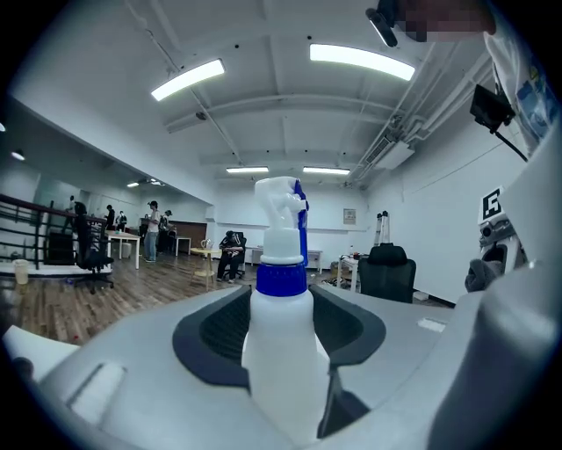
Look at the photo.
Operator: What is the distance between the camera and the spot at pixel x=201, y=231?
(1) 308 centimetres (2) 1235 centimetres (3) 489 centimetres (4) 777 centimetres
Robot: (3) 489 centimetres
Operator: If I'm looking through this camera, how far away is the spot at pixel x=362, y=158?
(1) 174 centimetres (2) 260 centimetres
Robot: (2) 260 centimetres
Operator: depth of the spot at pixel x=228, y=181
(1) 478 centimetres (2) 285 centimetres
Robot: (1) 478 centimetres
